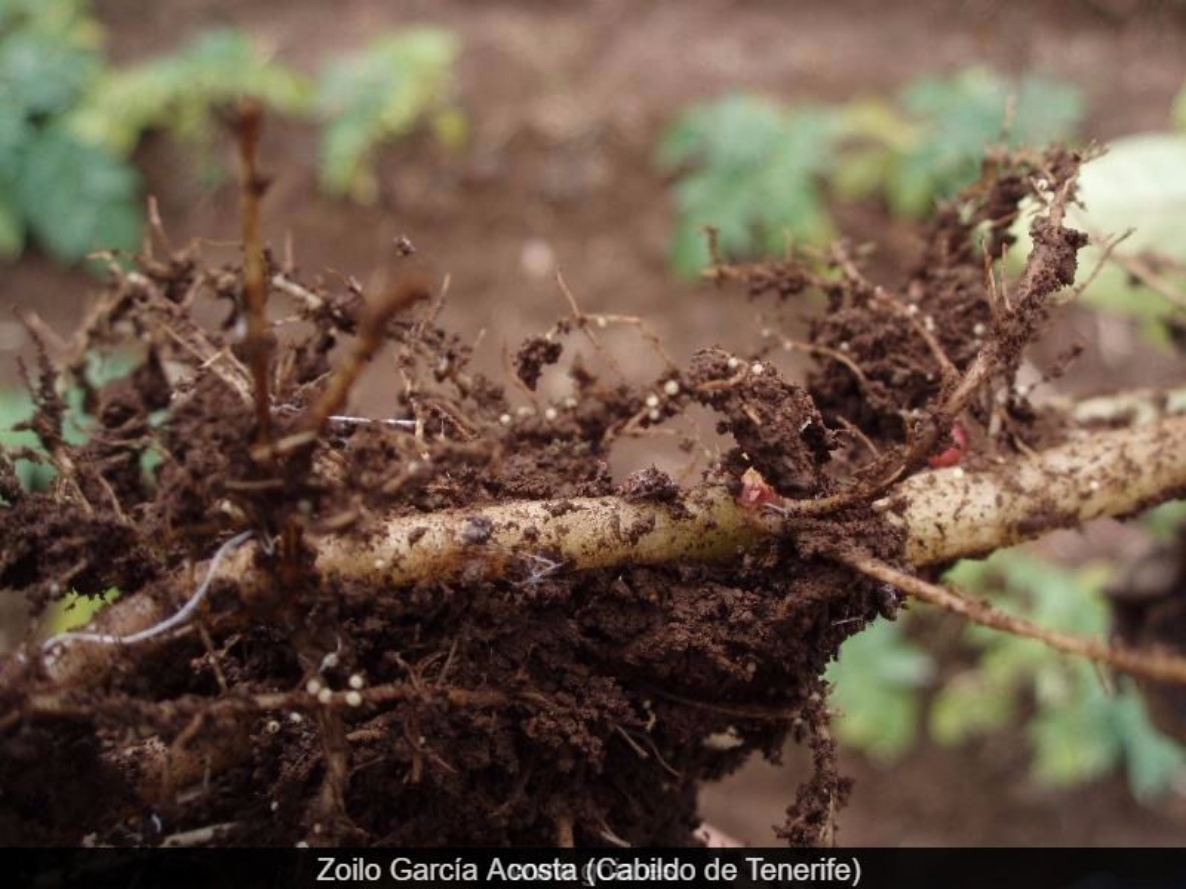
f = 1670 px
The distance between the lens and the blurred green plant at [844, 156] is 125.1 cm.
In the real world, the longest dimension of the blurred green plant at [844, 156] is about 30.0 cm.
